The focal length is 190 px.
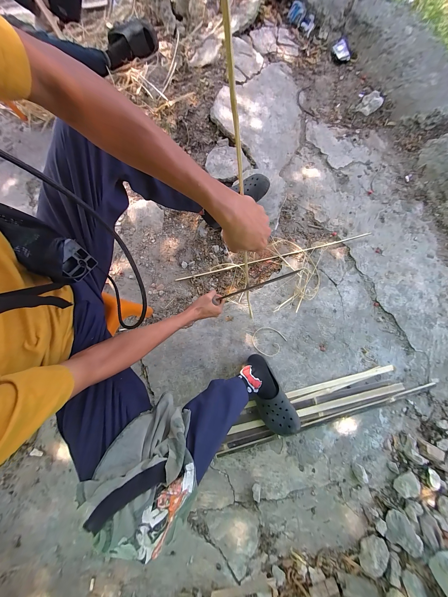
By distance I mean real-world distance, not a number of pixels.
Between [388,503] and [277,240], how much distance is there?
106.0 centimetres

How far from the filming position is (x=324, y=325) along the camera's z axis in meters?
0.80

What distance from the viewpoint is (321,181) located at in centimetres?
93.7

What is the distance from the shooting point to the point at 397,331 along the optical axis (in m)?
0.80

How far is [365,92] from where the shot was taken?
1.01 metres

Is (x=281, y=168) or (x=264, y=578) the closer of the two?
(x=264, y=578)

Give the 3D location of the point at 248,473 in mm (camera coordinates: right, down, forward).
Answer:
(91, 641, 697)

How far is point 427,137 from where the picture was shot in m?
0.96

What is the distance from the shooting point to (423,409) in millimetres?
745

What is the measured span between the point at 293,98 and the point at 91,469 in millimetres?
1629

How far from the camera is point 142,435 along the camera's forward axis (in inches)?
14.64

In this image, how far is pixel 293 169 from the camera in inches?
37.26

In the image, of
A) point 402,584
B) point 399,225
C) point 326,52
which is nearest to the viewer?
point 402,584

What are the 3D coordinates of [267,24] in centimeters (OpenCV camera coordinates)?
(24.1, -150.2, 104.2)

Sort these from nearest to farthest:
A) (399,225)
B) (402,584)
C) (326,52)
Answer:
1. (402,584)
2. (399,225)
3. (326,52)

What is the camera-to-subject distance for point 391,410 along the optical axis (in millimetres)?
749

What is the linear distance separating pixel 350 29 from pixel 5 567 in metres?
2.79

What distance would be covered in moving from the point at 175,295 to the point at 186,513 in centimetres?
65.1

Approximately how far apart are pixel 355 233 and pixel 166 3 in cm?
165.2

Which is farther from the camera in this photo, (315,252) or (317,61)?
(317,61)

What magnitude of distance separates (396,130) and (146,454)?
1.66 meters

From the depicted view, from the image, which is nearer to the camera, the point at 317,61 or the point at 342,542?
the point at 342,542

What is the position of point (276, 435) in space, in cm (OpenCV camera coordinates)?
(19.0, 50.0, 69.3)
